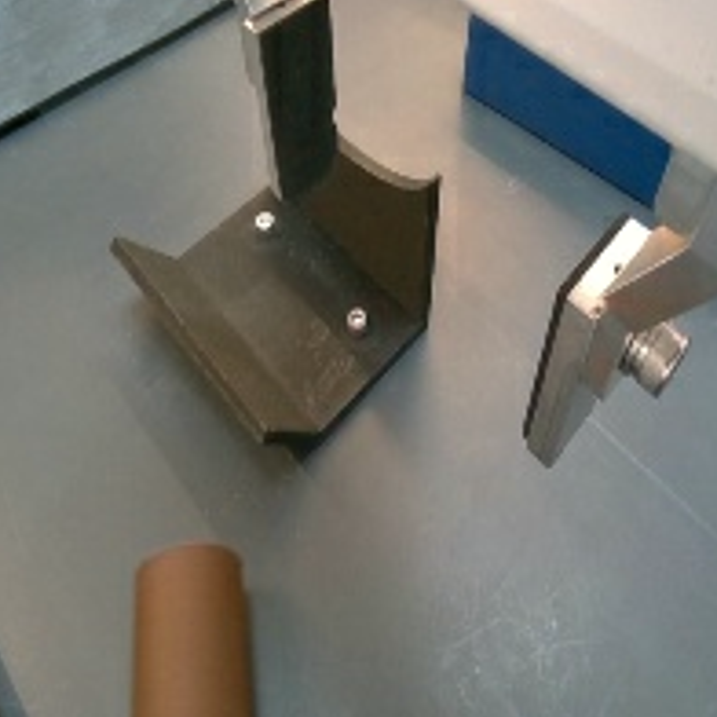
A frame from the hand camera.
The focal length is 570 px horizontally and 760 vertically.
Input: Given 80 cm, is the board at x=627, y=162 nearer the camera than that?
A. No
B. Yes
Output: B
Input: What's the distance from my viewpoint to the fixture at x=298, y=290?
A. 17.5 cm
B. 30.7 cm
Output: B
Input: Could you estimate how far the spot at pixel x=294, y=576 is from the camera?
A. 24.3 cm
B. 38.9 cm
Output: A
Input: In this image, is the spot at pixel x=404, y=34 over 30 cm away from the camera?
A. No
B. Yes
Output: B
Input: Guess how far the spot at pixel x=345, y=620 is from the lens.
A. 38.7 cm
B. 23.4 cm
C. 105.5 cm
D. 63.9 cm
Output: B
